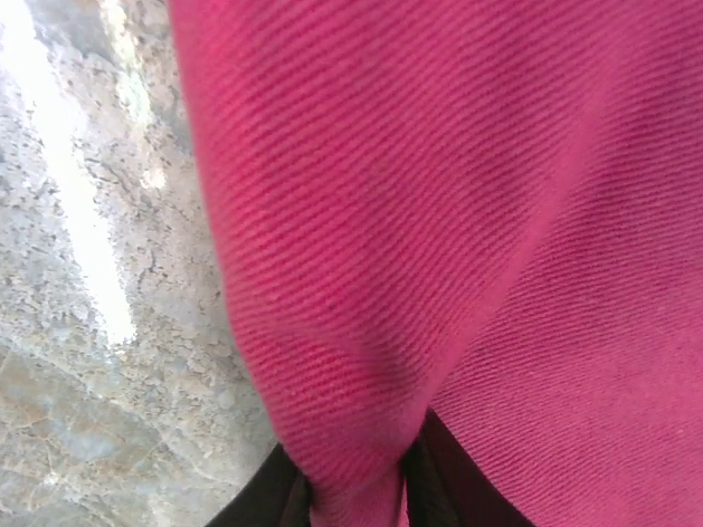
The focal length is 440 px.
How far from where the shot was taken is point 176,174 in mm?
74

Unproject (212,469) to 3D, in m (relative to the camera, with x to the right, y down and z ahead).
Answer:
(-0.032, 0.048, 0.102)

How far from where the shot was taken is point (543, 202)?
0.077m

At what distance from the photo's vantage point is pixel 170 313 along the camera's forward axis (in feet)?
0.277

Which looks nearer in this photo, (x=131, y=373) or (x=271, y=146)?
(x=271, y=146)

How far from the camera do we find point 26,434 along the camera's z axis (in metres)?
0.089

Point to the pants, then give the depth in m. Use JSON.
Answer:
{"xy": [442, 198], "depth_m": 0.069}

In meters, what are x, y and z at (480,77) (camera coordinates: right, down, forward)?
(0.019, -0.027, 0.064)

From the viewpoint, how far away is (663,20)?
0.239ft

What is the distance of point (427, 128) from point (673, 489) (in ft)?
0.418

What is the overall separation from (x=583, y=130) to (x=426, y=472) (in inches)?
2.45

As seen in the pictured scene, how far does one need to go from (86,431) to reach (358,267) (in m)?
0.071

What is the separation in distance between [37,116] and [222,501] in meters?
0.091

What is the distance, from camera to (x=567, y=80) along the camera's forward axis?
6.9 centimetres

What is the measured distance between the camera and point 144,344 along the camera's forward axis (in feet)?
0.282

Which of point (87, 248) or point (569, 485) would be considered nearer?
point (87, 248)

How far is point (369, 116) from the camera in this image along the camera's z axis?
0.062m
